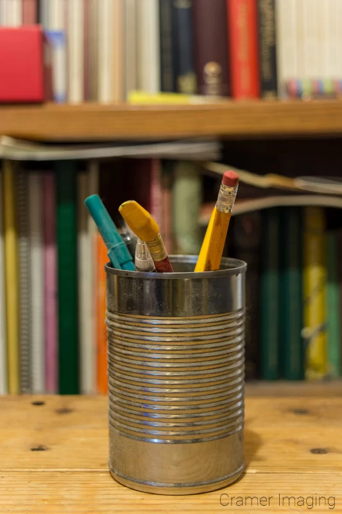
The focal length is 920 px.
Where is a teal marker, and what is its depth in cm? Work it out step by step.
Position in the image: (110, 234)
Opposite edges: (90, 196), (128, 270)
Apparent span = √((128 - 90)² + (270 - 196)²) = 83 px
Actual span ≈ 4.4 cm
Distance from the camera = focal length × actual span / apparent span = 920 × 4.4 / 83 = 48.8 cm
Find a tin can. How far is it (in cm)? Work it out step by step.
Position in the image: (177, 377)
Opposite edges: (175, 493), (179, 256)
Apparent span = √((179 - 175)² + (493 - 256)²) = 237 px
Actual span ≈ 11.9 cm
Distance from the camera = focal length × actual span / apparent span = 920 × 11.9 / 237 = 46.2 cm
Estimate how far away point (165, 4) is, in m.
0.881
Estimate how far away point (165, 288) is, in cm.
45.7
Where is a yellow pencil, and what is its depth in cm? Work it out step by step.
Position in the image: (218, 225)
Opposite edges: (205, 270), (232, 171)
Apparent span = √((232 - 205)² + (270 - 171)²) = 103 px
Actual span ≈ 5.2 cm
Distance from the camera = focal length × actual span / apparent span = 920 × 5.2 / 103 = 46.4 cm
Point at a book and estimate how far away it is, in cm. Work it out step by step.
Position in the image: (68, 276)
Opposite edges: (66, 162), (68, 394)
Apparent span = √((68 - 66)² + (394 - 162)²) = 232 px
Actual span ≈ 21.3 cm
Distance from the camera = focal length × actual span / apparent span = 920 × 21.3 / 232 = 84.5 cm
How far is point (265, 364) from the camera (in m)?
0.871
